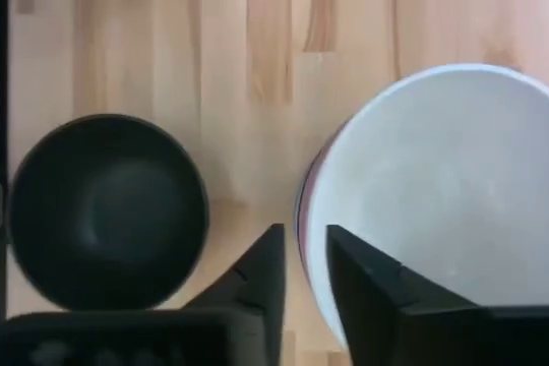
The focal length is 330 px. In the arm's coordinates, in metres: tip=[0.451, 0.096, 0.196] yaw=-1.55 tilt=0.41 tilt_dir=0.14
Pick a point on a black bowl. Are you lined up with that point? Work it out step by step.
Black bowl: pixel (108, 208)
Spot straight below the gripper: (304, 212)
Offset right in the picture ≈ -0.174 m
Offset up in the picture ≈ 0.003 m
Picture right, in the arm's axes = (cos(yaw), sin(yaw)) = (cos(-1.55), sin(-1.55)) = (0.021, -1.000)
Picture up, in the arm's axes = (-sin(yaw), cos(yaw)) = (1.000, 0.021)
Move = offset right × picture right + offset up × picture up = -0.174 × (0.021, -1.000) + 0.003 × (1.000, 0.021) = (-0.001, 0.174) m
Target = tip + move = (0.451, 0.096) + (-0.001, 0.174) = (0.450, 0.270) m
Length of the move = √((-0.001)² + 0.174²) = 0.174 m
Lined up (within 0.02 m)? 0.174 ≥ 0.02, so no
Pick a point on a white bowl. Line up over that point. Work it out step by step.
White bowl: pixel (503, 237)
Spot straight below the gripper: (304, 212)
Offset right in the picture ≈ 0.119 m
Offset up in the picture ≈ -0.010 m
Picture right, in the arm's axes = (cos(yaw), sin(yaw)) = (cos(-1.55), sin(-1.55)) = (0.021, -1.000)
Picture up, in the arm's axes = (-sin(yaw), cos(yaw)) = (1.000, 0.021)
Move = offset right × picture right + offset up × picture up = 0.119 × (0.021, -1.000) + (-0.010) × (1.000, 0.021) = (-0.008, -0.119) m
Target = tip + move = (0.451, 0.096) + (-0.008, -0.119) = (0.443, -0.023) m
Length of the move = √((-0.008)² + (-0.119)²) = 0.119 m
Already lined up (within 0.02 m)? 0.119 ≥ 0.02, so no
